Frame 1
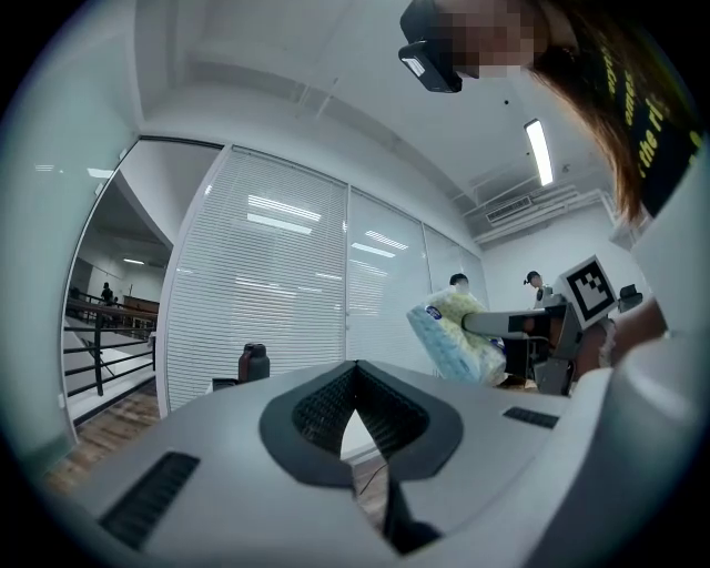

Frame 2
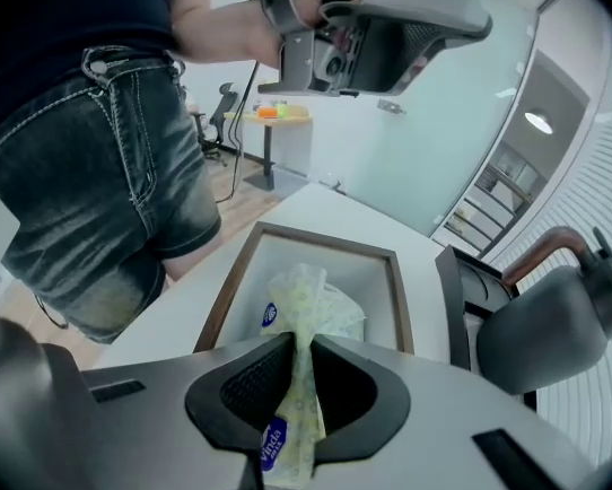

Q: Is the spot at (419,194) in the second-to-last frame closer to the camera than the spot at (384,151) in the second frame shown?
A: No.
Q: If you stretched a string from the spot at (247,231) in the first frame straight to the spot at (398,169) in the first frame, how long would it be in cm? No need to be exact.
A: 219cm.
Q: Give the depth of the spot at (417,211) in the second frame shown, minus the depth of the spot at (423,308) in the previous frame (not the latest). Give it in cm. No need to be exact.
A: 121cm.
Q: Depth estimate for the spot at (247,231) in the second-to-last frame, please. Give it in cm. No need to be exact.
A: 93cm.
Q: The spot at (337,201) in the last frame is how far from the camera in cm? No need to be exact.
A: 35cm.
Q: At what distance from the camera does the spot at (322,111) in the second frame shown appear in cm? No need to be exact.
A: 125cm.
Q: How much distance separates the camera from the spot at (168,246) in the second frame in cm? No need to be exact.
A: 22cm.
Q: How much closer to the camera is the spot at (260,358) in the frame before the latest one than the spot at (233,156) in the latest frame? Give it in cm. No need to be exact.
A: 147cm.
